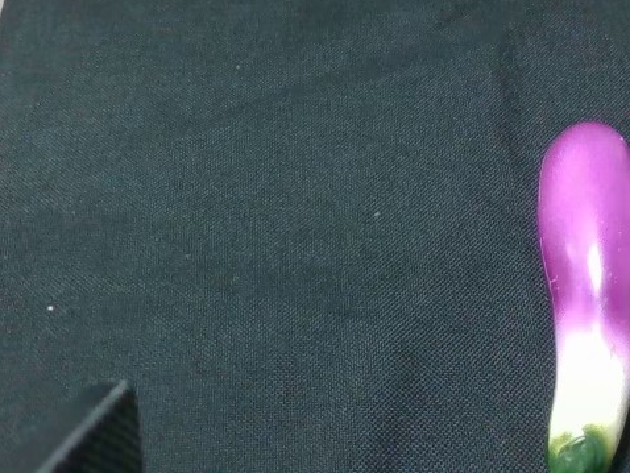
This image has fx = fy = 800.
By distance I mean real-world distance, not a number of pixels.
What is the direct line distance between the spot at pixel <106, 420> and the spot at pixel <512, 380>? 29.3cm
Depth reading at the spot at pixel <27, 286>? 41.1cm
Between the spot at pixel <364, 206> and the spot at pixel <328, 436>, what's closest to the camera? the spot at pixel <328, 436>
